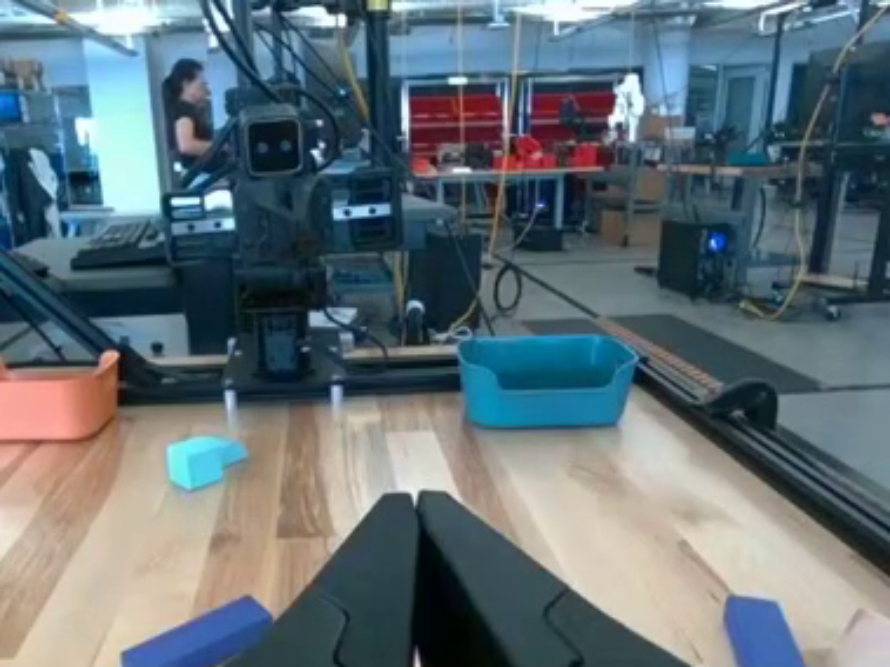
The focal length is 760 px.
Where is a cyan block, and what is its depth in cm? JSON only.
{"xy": [200, 454], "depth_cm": 59.2}
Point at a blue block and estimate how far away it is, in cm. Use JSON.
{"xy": [769, 658], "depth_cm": 35.8}
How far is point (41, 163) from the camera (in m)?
3.822
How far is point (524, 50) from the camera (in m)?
3.943
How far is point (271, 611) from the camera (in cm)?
43.0
